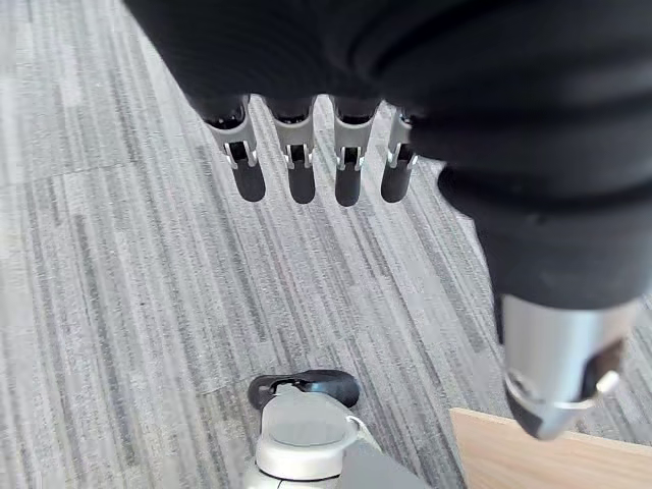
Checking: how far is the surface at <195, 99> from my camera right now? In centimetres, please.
Approx. 8.3 centimetres.
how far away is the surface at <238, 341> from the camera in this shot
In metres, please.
Approx. 0.553 metres.
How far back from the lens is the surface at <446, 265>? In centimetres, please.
Approx. 69.9 centimetres.
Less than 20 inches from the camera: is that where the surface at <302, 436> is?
Yes.
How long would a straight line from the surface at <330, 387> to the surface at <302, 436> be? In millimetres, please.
Approx. 280 millimetres.
